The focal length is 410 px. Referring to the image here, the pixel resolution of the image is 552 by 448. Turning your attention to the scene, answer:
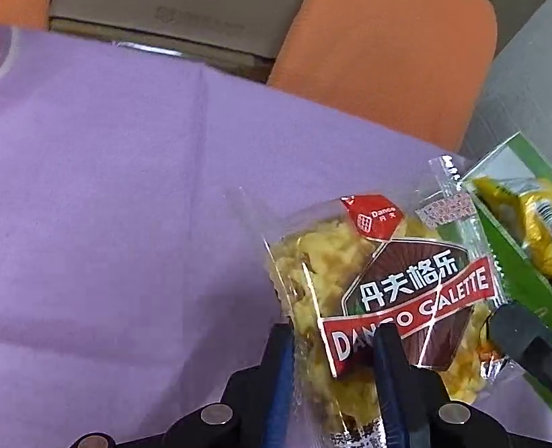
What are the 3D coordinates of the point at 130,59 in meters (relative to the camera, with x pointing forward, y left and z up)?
(0.304, 0.121, 0.132)

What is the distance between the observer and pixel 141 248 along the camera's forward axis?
21.6 centimetres

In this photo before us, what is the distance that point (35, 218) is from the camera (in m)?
0.197

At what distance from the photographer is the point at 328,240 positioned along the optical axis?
0.457ft

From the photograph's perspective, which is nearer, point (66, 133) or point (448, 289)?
point (448, 289)

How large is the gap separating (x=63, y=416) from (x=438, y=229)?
0.576 feet

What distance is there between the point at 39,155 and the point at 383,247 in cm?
20.5

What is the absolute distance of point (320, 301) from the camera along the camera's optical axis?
0.129 meters

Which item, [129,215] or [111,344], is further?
[129,215]

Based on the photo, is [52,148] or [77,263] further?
[52,148]

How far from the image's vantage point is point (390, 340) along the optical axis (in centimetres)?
11.0

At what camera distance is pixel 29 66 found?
25.6 centimetres

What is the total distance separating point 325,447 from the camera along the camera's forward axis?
0.117 m

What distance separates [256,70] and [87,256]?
0.563 metres

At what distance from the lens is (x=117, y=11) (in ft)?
1.873

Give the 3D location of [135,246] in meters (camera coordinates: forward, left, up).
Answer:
(0.215, 0.076, -0.012)

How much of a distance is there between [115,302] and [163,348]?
0.033 metres

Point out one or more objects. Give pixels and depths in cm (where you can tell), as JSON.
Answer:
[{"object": "clear galette packet", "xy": [388, 295]}, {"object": "purple table", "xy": [31, 262], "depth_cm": 18.4}]
